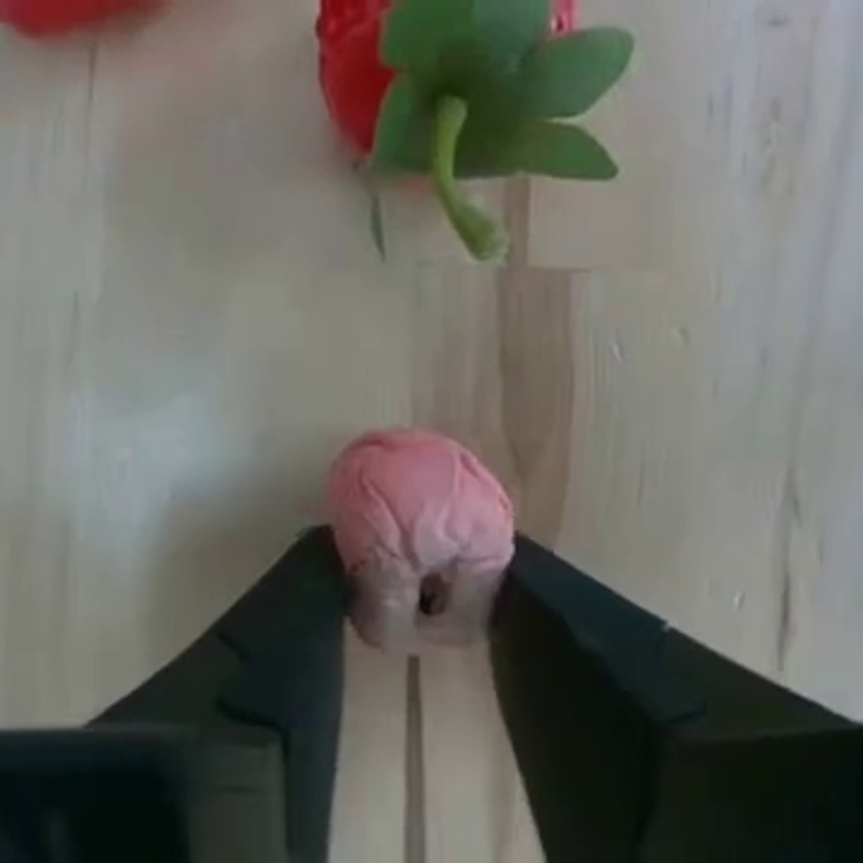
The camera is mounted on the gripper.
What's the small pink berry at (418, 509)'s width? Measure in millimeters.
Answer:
21 millimeters.
